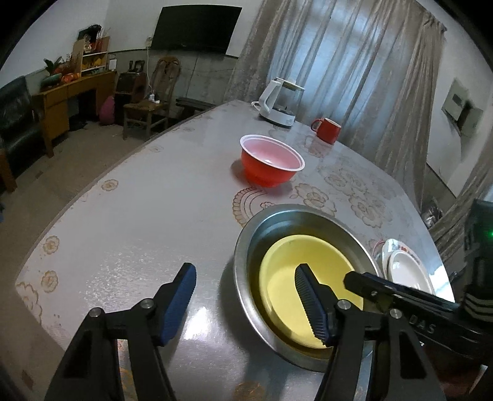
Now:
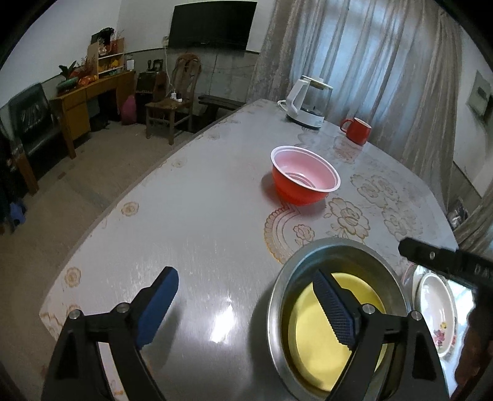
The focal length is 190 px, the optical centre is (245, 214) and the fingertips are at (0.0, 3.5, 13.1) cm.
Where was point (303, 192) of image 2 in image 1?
[269, 172]
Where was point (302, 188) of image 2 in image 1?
[268, 167]
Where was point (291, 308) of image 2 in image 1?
[258, 270]
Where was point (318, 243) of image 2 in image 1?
[282, 207]
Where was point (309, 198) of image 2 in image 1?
[275, 178]
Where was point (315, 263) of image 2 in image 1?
[280, 227]
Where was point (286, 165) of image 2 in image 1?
[255, 152]
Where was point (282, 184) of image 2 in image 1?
[250, 165]
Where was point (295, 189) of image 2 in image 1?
[262, 168]
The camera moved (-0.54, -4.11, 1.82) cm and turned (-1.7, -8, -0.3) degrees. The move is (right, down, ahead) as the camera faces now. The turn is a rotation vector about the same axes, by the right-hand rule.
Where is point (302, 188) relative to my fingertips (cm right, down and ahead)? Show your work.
Same point in image 1: (268, 167)
Lens distortion: small
With the camera's turn undone = (268, 167) rotated by (1.7, 8, 0.3) degrees = (296, 160)
Shift in y = 160 - 188 = -28 px
Pixels from centre = 160 - 214 = -54 px
Depth = (focal length * move down - pixels from centre * move ahead) / shift = (190 * (-4.11) - (-54) * 1.82) / (-28) = (-780.9 - (-98.28)) / (-28) = -682.62 / (-28) = 24.4 cm
Right of the camera ~ 7.6 cm
Down from the camera ~ -3.5 cm
Offset = (right, down, depth) - fingertips = (7.6, -3.5, 24.4) - (0.0, 3.5, 13.1) = (7.6, -7.0, 11.3) cm
Between the fingers? no
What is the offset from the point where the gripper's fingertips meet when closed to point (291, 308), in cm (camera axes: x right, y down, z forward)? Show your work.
Same point in image 1: (258, 270)
Lens distortion: too large to triangulate
Depth ~ 14.1 cm
Right of the camera ~ 3.9 cm
Down from the camera ~ 7.8 cm
Offset = (right, down, depth) - fingertips = (3.9, 7.8, 14.1) - (0.0, 3.5, 13.1) = (3.9, 4.3, 1.0) cm
Between the fingers? no
